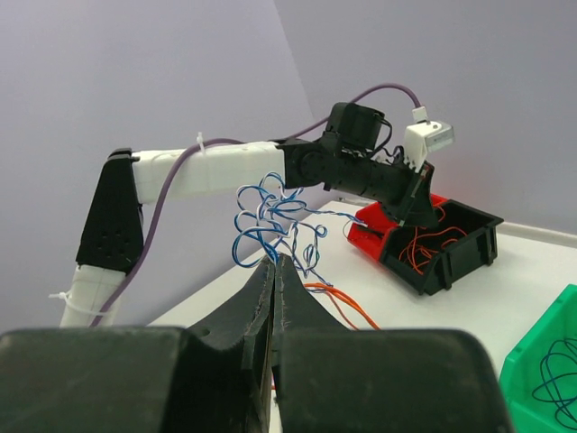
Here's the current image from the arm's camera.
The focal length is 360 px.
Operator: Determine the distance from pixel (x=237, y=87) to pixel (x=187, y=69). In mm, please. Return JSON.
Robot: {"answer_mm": 125}
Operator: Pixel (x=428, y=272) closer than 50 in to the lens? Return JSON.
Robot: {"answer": true}
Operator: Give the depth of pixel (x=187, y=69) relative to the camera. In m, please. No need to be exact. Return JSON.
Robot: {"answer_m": 0.77}
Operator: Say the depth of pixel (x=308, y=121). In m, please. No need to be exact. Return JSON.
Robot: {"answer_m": 0.98}
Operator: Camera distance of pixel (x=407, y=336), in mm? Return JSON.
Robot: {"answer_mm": 33}
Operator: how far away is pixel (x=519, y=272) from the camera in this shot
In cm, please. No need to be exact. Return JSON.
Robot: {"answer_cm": 56}
